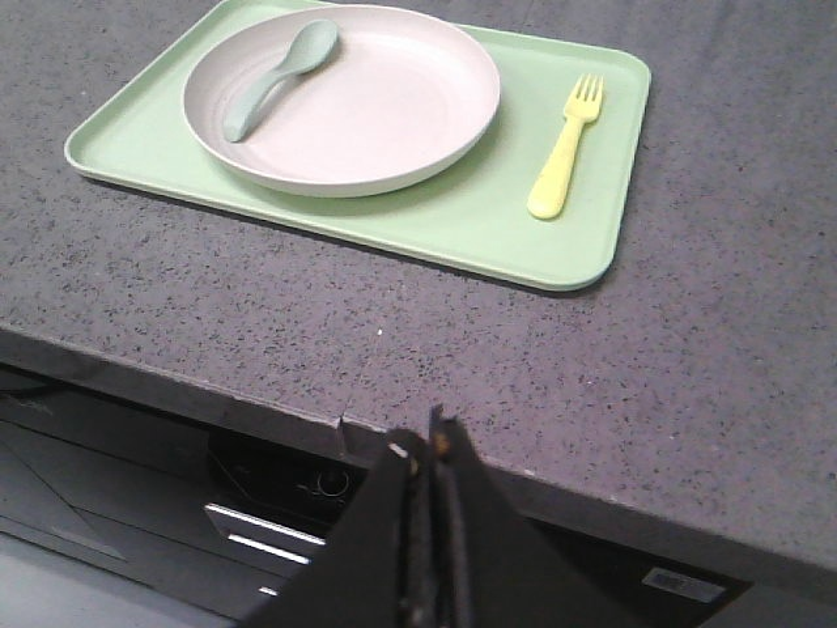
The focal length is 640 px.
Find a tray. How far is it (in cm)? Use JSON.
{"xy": [463, 219], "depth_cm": 41.0}
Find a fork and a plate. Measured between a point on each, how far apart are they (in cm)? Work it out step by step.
Fork: pixel (582, 107), depth: about 47.9 cm
Plate: pixel (406, 94), depth: about 49.4 cm
Offset across the image: about 13.2 cm
Depth offset = 49.4 - 47.9 = 1.5 cm
Straight-line distance = sqrt(offset across the image^2 + depth offset^2) = sqrt(13.2^2 + 1.5^2) = 13.3 cm
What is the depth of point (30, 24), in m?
0.572
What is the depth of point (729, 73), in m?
0.516
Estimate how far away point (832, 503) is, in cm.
29.2
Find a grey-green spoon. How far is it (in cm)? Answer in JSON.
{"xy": [311, 45], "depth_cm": 51.3}
